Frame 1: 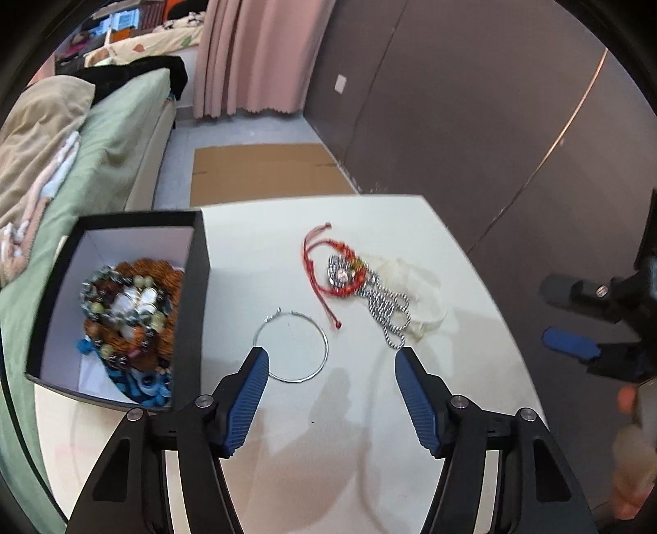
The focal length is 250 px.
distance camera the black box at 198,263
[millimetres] 136 mm
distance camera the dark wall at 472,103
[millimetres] 454 mm
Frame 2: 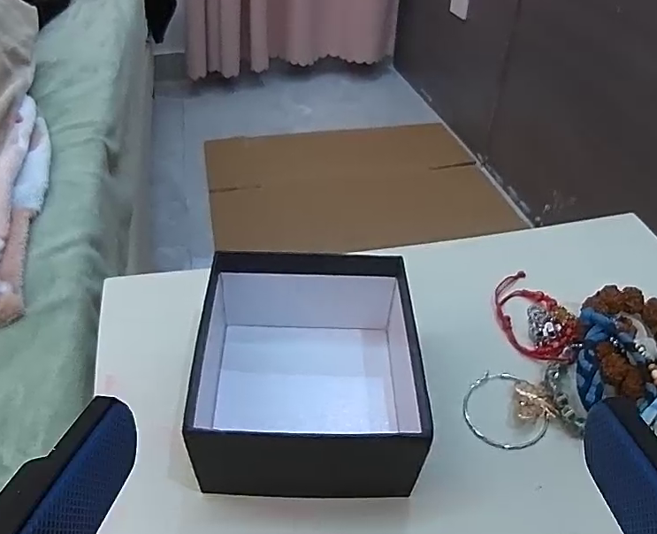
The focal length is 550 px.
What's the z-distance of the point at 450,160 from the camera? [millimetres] 1355 mm
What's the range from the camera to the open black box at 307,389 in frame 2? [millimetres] 295 mm
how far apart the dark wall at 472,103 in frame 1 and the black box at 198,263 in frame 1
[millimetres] 721 mm
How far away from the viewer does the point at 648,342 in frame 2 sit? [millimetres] 316 mm
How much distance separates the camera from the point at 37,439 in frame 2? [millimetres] 262 mm
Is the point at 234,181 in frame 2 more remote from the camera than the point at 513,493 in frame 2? Yes
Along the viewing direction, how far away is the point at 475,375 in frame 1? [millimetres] 182 mm
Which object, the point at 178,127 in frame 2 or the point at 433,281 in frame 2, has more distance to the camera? The point at 178,127 in frame 2
